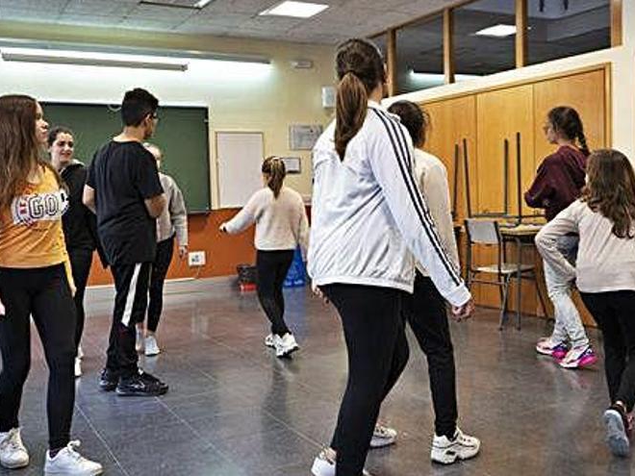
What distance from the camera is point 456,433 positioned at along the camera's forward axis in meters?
2.88

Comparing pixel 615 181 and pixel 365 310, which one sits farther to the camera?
pixel 615 181

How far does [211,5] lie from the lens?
704 cm

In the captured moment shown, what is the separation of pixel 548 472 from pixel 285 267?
2.61 meters

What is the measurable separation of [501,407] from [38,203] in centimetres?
237

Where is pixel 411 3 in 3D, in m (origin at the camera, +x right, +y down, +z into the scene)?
(0.94, -2.35, 7.11)

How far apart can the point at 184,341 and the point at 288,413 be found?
2085 millimetres

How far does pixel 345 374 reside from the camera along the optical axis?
431 cm

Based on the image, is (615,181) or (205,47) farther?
(205,47)

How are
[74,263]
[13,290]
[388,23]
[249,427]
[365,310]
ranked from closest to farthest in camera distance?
[365,310], [13,290], [249,427], [74,263], [388,23]

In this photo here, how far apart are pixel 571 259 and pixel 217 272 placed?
16.4 feet

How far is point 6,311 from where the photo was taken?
8.89ft

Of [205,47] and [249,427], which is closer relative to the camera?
[249,427]

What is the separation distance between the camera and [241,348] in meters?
5.15

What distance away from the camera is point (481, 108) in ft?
21.7

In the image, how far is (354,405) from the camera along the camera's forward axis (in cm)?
209

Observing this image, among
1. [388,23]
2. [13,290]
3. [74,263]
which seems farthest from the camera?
[388,23]

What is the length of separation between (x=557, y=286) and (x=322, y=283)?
2823 millimetres

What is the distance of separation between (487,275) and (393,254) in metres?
4.98

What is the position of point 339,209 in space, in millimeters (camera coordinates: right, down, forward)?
(65, -86, 2126)

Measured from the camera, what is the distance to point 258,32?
8.25 m

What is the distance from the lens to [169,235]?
4.94 metres

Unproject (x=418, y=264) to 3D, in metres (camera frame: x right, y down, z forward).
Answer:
(0.38, 0.10, 2.70)
